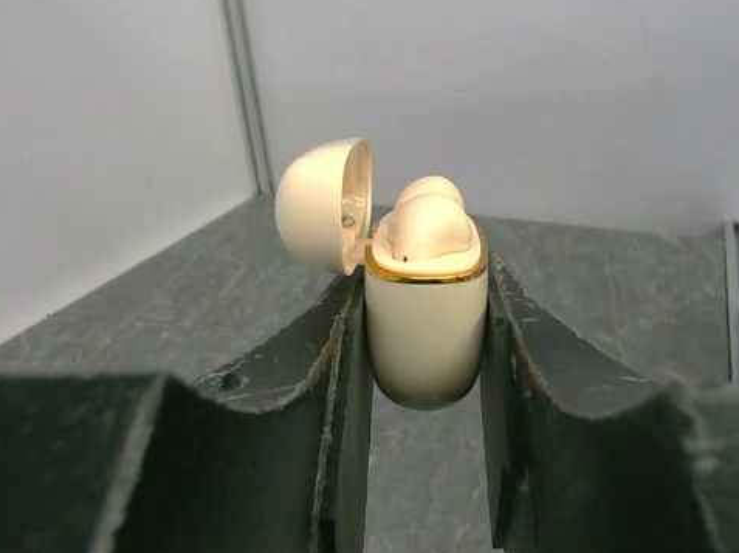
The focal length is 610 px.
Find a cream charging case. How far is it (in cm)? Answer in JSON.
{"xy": [423, 257], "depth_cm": 10.7}
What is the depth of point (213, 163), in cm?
95.0
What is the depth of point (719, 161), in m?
0.760
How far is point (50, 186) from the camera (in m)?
0.708
